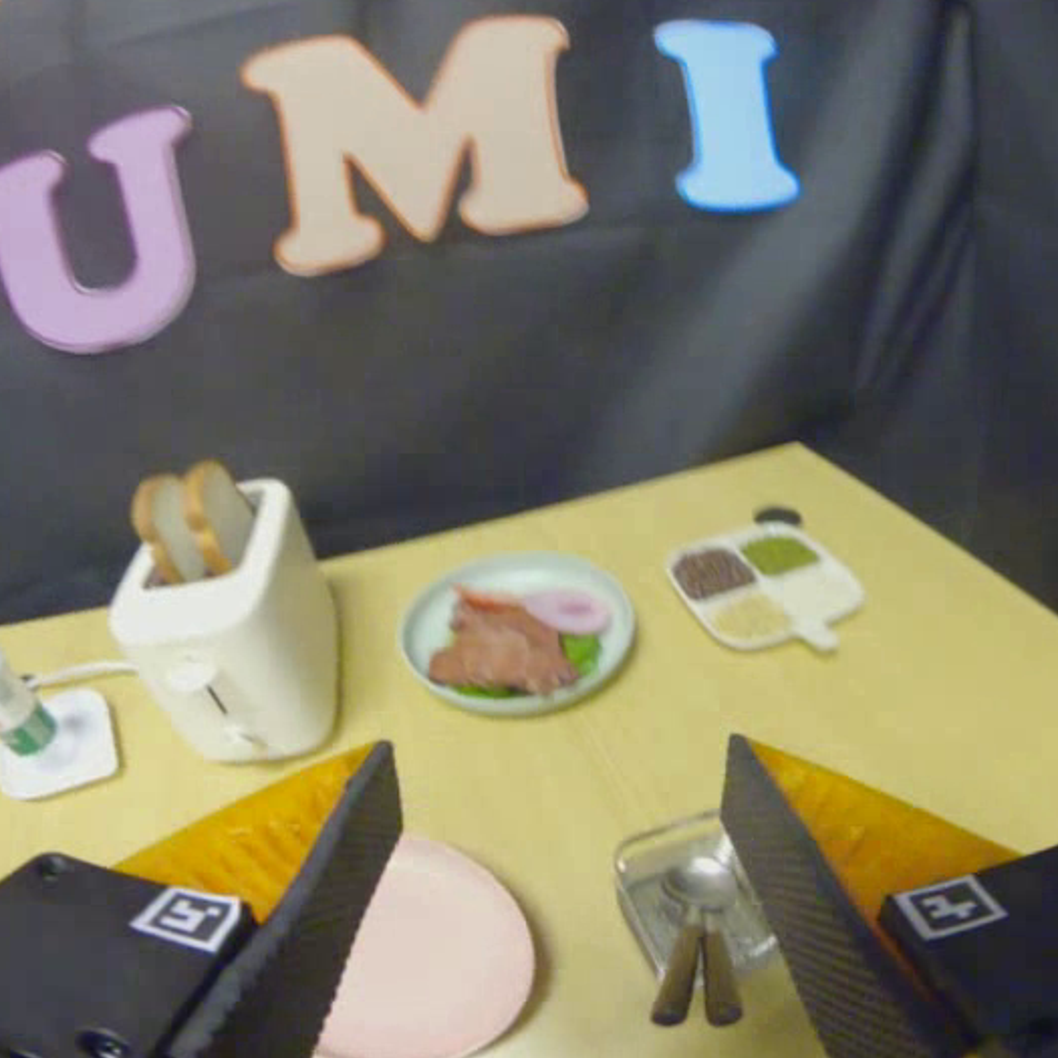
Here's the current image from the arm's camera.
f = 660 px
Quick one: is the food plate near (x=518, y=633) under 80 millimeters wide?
no
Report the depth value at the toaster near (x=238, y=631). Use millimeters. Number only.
369
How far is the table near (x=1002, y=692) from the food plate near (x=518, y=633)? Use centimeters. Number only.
41.4
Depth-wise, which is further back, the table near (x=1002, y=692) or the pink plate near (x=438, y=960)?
table
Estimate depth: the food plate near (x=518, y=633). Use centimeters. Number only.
51.8
